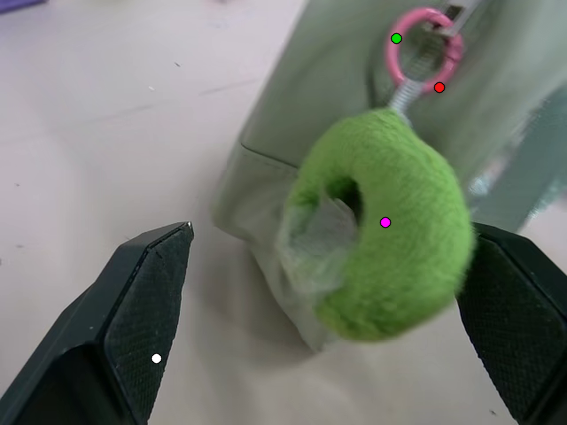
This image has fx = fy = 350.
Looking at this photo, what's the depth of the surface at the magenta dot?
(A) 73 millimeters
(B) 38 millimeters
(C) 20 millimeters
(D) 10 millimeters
(A) 73 millimeters
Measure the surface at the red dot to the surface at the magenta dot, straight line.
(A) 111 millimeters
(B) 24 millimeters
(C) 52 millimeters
(C) 52 millimeters
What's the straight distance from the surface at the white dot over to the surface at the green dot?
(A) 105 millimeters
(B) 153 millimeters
(A) 105 millimeters
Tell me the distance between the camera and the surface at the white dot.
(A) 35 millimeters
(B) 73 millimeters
(B) 73 millimeters
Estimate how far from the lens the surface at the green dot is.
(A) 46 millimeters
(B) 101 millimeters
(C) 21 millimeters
(B) 101 millimeters
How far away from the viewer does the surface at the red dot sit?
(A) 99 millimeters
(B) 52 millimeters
(A) 99 millimeters
